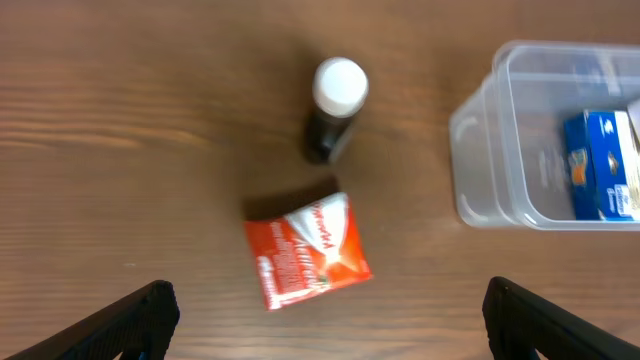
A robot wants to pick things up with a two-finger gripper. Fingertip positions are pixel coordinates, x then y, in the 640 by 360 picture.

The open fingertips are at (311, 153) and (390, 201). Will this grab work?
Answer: No

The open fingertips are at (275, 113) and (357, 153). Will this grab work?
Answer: No

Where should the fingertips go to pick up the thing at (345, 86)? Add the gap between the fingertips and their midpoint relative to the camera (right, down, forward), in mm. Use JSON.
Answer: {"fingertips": [[296, 97], [372, 119]], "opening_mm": 54, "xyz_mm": [8, -49, 219]}

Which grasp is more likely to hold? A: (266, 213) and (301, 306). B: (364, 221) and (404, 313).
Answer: A

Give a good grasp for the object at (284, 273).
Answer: [[283, 206], [317, 305]]

